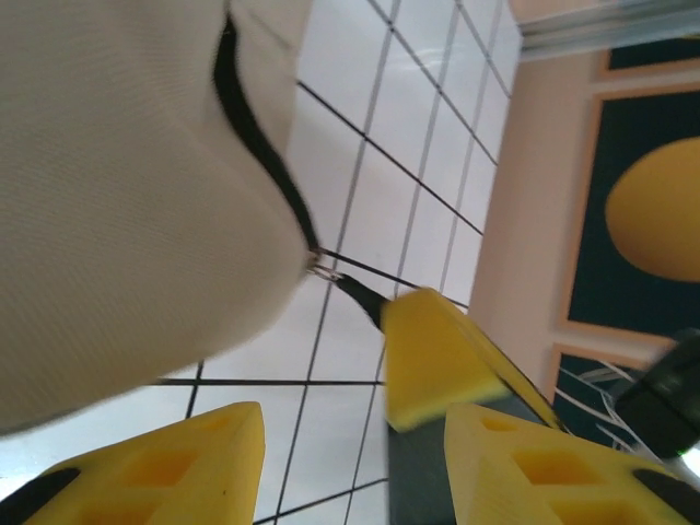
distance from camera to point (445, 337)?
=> I'd say 12.4 cm.
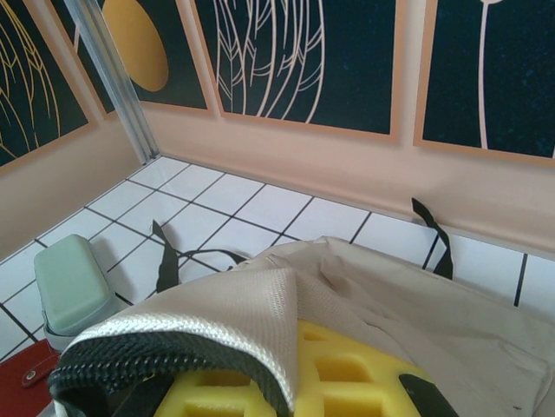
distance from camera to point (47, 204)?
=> I'd say 68.0 cm.
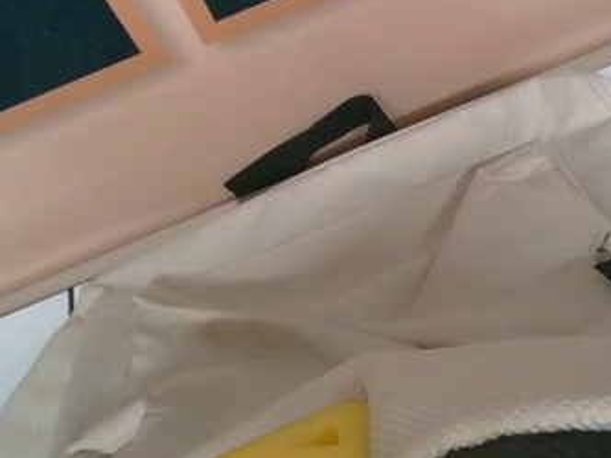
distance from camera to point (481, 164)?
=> I'd say 43.8 cm.
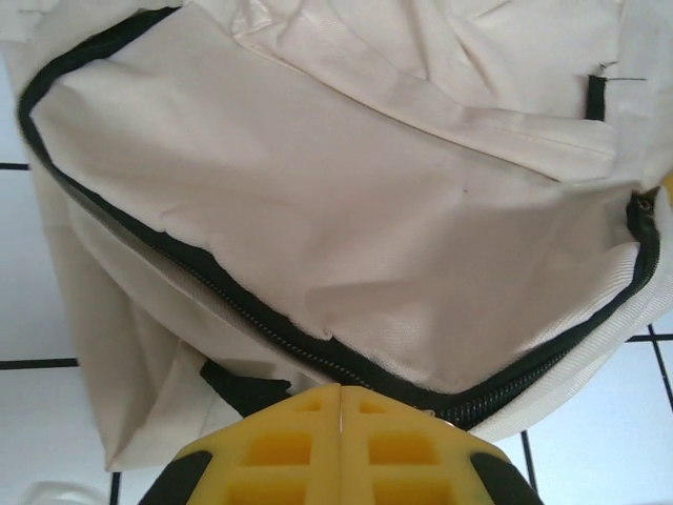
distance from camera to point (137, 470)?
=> I'd say 18.1 cm.
